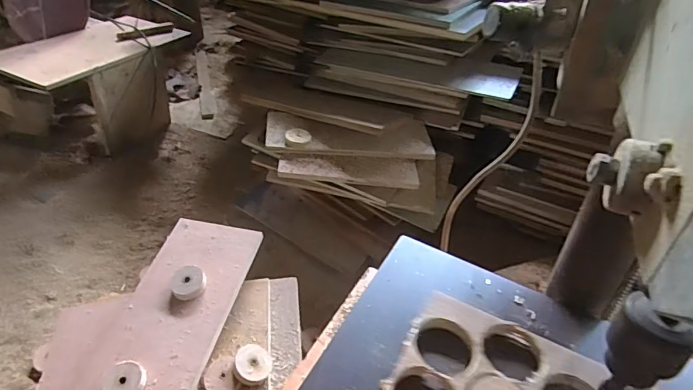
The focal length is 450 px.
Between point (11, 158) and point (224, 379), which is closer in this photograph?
point (224, 379)

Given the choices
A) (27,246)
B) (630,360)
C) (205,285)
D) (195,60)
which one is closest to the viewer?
(630,360)

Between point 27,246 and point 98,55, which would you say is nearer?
point 27,246

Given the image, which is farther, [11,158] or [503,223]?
[11,158]

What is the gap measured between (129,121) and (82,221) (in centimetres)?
35.2

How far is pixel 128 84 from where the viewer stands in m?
1.39

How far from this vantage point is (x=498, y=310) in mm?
576

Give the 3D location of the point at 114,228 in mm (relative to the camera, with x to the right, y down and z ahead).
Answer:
(-653, 94, 1221)

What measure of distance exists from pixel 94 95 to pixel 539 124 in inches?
52.09

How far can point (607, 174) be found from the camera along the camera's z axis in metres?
0.33

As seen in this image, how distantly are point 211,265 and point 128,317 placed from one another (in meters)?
0.17

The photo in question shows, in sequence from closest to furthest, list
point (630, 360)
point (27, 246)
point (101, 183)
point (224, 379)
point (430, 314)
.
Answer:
1. point (630, 360)
2. point (430, 314)
3. point (224, 379)
4. point (27, 246)
5. point (101, 183)

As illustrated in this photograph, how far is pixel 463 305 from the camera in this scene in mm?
546

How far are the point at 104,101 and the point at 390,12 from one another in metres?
0.91

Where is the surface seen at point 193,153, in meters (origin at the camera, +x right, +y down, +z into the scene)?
(-0.530, -0.144, 1.517)

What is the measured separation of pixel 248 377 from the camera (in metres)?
0.73

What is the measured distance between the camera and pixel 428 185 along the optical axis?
4.044ft

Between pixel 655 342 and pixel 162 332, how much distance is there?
70.6cm

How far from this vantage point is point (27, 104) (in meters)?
1.39

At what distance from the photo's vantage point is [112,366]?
0.73 metres

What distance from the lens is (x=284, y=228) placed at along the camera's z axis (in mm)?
1254

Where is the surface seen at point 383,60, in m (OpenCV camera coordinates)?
(0.111, -0.417, 1.389)

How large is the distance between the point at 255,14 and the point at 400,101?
43.16 inches
